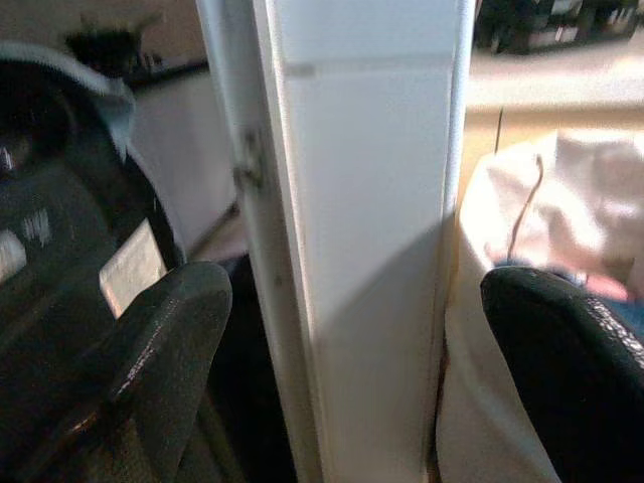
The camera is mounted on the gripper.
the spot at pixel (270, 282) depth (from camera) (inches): 16
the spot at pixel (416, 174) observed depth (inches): 13
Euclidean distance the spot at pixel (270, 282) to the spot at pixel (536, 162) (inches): 12
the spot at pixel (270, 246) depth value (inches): 15
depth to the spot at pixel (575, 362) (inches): 3
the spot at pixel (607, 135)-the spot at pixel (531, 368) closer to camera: spot at pixel (531, 368)
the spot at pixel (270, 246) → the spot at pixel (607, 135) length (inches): 14
